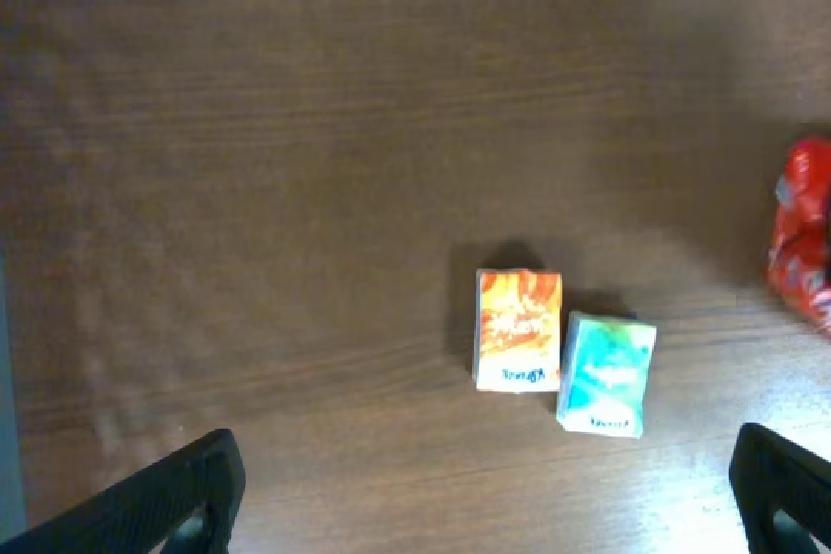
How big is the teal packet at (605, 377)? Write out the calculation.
Actual size ≈ 7.5 cm
Endpoints: (598, 433), (613, 317)
Size in pixels = √((613 - 598)² + (433 - 317)²) = 117 px
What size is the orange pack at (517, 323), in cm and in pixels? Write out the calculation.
Actual size ≈ 7.6 cm
Endpoints: (516, 392), (519, 270)
Size in pixels = √((519 - 516)² + (392 - 270)²) = 122 px
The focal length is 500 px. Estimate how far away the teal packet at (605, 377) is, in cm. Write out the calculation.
Distance from the camera = focal length · actual size / size in pixels = 500 · 7.5 / 117 = 32.1 cm
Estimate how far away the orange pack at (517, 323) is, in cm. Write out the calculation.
Distance from the camera = focal length · actual size / size in pixels = 500 · 7.6 / 122 = 31.1 cm
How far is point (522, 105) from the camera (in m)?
0.334
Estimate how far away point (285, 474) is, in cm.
32.8
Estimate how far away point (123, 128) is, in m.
0.310
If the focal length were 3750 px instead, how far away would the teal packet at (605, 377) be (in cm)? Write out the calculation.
Distance from the camera = focal length · actual size / size in pixels = 3750 · 7.5 / 117 = 240.4 cm
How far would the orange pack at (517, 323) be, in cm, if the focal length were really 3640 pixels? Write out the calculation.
Distance from the camera = focal length · actual size / size in pixels = 3640 · 7.6 / 122 = 226.8 cm
